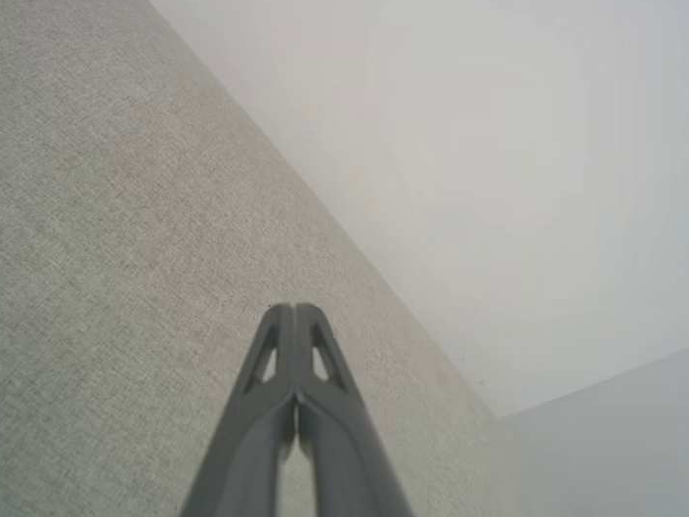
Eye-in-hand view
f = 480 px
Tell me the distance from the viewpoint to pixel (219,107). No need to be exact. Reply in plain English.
The depth of pixel (219,107) is 15 inches.
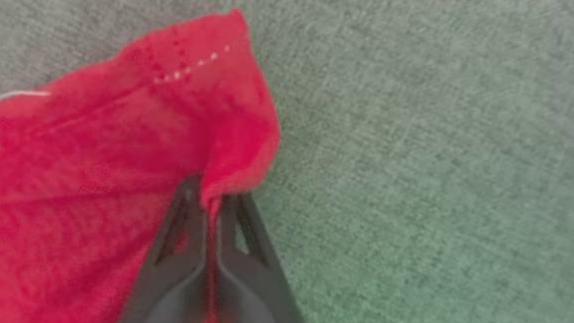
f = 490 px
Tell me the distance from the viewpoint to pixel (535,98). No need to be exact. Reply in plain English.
The depth of pixel (535,98) is 4 inches.
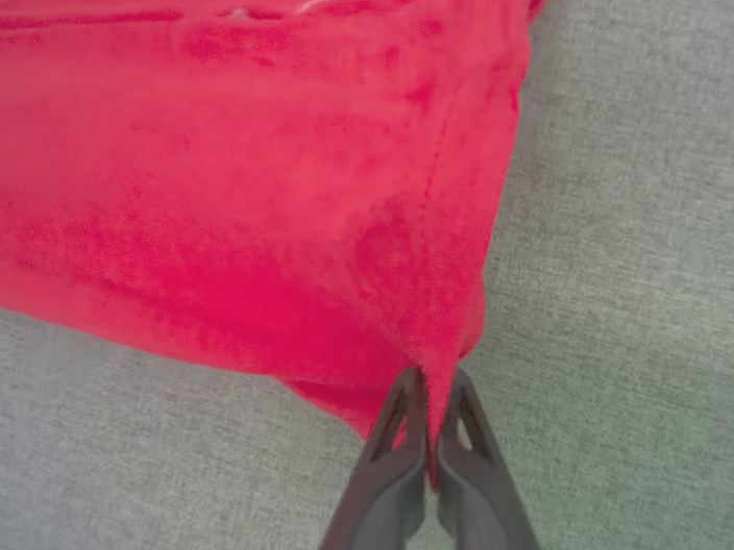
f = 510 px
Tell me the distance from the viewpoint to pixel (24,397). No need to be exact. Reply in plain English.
The depth of pixel (24,397) is 7 inches.
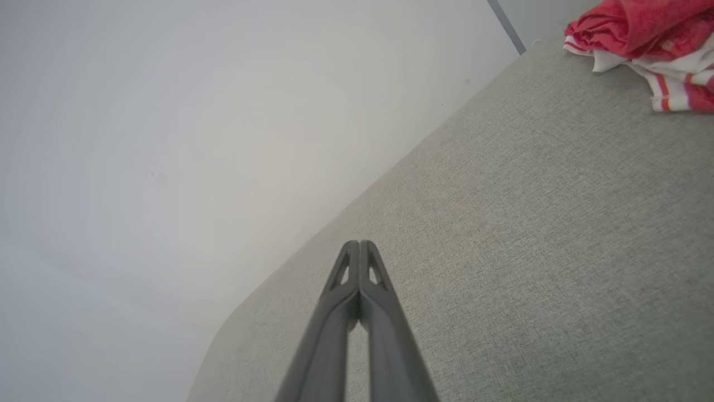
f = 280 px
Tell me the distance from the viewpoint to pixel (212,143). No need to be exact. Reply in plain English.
The depth of pixel (212,143) is 25 inches.
